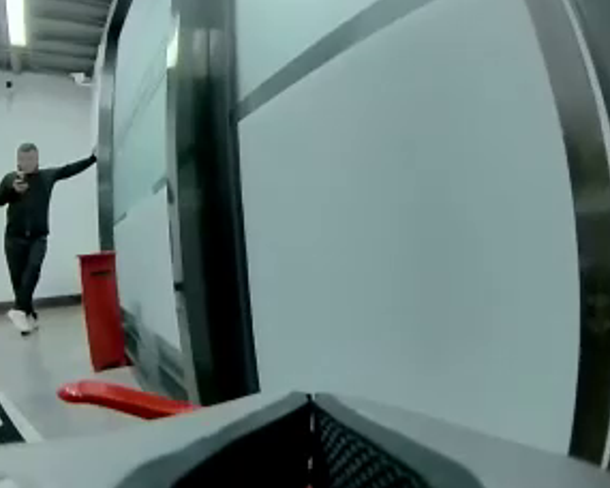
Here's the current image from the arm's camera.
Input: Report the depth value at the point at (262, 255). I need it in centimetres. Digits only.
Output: 60.7
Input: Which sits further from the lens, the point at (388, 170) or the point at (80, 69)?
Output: point at (80, 69)
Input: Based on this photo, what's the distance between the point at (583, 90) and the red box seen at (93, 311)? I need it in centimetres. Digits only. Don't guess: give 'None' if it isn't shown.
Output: 182.2
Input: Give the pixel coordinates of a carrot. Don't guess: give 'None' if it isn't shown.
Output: None
